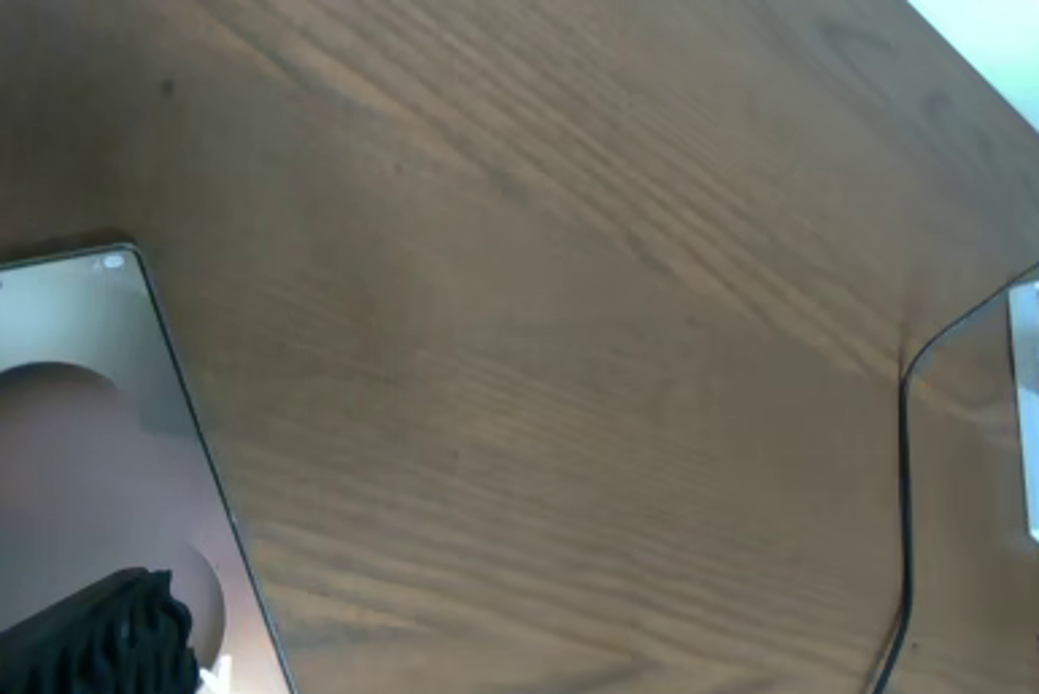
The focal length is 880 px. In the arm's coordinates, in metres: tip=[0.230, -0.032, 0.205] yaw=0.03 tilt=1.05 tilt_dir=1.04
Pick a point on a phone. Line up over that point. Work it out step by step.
Phone: at (4, 376)
Where the gripper would land: (103, 633)
Offset right in the image: about -0.039 m
Offset up in the image: about 0.065 m
Image right, in the arm's axes = (cos(yaw), sin(yaw)) = (cos(0.03), sin(0.03)) = (1.000, 0.030)
Image up, in the arm's axes = (-sin(yaw), cos(yaw)) = (-0.030, 1.000)
Move = offset right * image right + offset up * image up = -0.039 * (1.000, 0.030) + 0.065 * (-0.030, 1.000) = (-0.041, 0.064) m
Goal = tip + move = (0.230, -0.032) + (-0.041, 0.064) = (0.189, 0.032) m
Length of the move = sqrt((-0.041)^2 + 0.064^2) = 0.076 m
Lined up before moving (within 0.02 m)? 0.076 >= 0.02, so no
